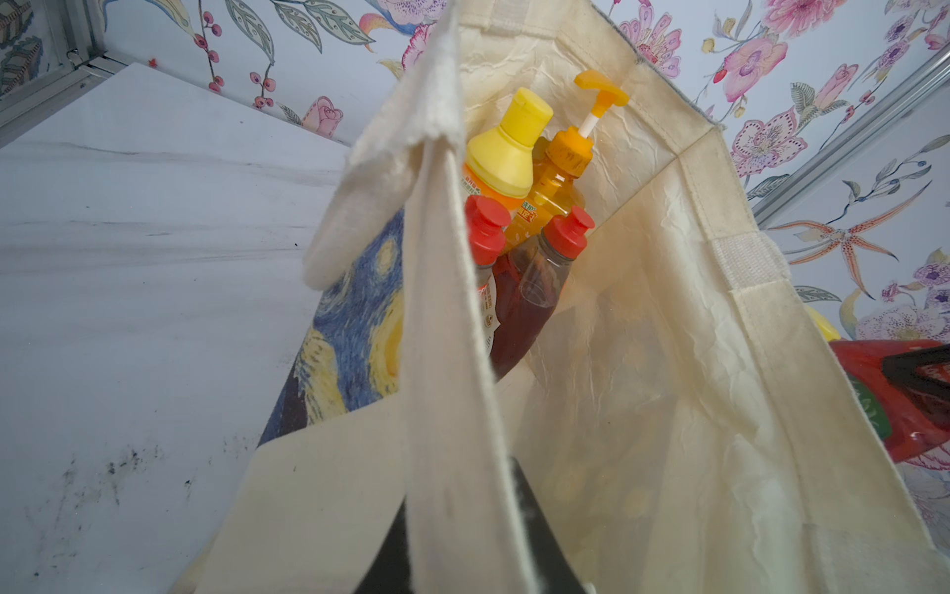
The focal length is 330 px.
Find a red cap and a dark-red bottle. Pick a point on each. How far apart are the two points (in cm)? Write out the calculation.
Red cap: pixel (565, 229), depth ≈ 21.7 cm
Dark-red bottle: pixel (532, 269), depth ≈ 23.1 cm
Gap across the image ≈ 3.0 cm
Depth gap = 23.1 - 21.7 = 1.4 cm
Total distance = sqrt(gap across the image^2 + depth gap^2) = sqrt(3.0^2 + 1.4^2) = 3.3 cm
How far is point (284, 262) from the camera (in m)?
0.340
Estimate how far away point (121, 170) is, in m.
0.318
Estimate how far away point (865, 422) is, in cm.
15.5
